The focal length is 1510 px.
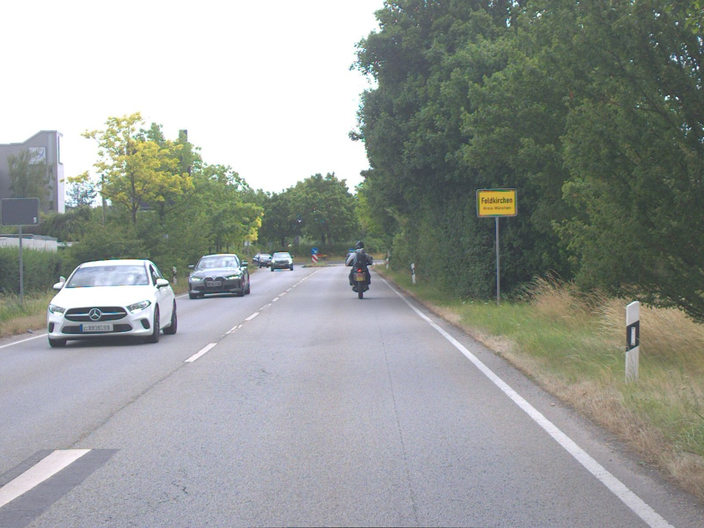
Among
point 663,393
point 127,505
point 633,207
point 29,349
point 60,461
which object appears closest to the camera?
point 127,505

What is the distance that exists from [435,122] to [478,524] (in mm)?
32639

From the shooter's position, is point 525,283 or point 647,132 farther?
point 525,283

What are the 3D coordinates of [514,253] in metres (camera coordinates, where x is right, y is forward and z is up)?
(4.13, 38.28, 0.27)

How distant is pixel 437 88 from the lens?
41.8 m

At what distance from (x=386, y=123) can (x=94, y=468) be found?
34.5 metres

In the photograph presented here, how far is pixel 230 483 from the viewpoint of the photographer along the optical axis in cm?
970

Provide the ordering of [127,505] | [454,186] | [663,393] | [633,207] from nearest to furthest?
[127,505] → [663,393] → [633,207] → [454,186]

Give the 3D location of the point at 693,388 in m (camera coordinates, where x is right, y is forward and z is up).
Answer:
(3.31, 14.58, -1.20)

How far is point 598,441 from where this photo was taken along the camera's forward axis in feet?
38.4

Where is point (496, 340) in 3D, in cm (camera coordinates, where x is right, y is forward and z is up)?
(227, 2374, -120)

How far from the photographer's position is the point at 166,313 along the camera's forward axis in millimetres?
25329

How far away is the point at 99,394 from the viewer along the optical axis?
52.4ft

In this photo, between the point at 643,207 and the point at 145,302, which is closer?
the point at 643,207

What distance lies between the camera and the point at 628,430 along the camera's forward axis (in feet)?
40.1

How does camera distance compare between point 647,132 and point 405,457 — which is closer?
point 405,457

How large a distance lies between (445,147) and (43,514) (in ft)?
108

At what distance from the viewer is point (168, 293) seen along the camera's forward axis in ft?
84.1

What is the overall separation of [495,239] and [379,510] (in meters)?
30.7

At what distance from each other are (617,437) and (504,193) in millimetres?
24963

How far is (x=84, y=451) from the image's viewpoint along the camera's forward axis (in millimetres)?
11107

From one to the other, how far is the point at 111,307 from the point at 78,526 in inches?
670

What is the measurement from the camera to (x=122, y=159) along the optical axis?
60061 mm
